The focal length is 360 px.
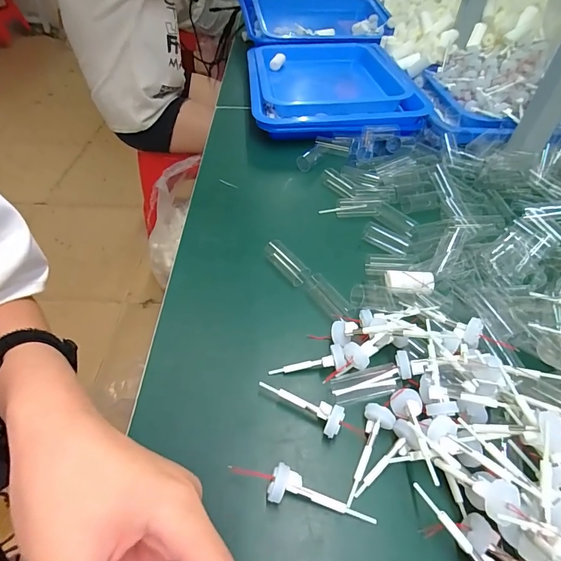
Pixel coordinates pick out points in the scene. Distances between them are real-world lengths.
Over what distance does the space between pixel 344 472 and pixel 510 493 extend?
0.093m

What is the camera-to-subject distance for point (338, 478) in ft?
0.785

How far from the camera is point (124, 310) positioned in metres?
1.244

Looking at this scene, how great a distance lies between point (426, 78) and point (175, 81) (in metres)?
0.669

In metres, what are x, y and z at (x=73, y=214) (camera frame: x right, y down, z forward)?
(-0.884, -0.284, 1.531)

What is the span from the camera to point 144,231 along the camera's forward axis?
136.9 cm

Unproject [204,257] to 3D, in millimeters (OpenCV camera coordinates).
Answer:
(-78, -24, 365)

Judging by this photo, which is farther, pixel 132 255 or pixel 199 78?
pixel 132 255

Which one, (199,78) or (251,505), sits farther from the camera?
(199,78)

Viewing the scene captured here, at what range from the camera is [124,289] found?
1.274m

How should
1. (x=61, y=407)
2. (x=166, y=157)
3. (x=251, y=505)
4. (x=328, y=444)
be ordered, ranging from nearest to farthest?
(x=61, y=407) < (x=251, y=505) < (x=328, y=444) < (x=166, y=157)

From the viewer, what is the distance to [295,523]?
8.84 inches

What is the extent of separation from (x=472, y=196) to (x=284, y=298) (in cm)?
28.4

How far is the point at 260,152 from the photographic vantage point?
20.01 inches

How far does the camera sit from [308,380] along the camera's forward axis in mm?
284

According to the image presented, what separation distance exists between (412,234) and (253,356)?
0.216m

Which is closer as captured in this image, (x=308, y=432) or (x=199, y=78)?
(x=308, y=432)

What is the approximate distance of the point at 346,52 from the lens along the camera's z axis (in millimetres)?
688

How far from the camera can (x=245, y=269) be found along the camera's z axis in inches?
14.12

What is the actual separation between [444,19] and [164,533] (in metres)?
0.852

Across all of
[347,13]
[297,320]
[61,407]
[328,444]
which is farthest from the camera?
[347,13]

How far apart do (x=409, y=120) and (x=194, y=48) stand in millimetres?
1374

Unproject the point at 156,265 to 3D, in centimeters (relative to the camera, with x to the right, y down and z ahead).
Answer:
(-34.5, -4.5, 100.3)
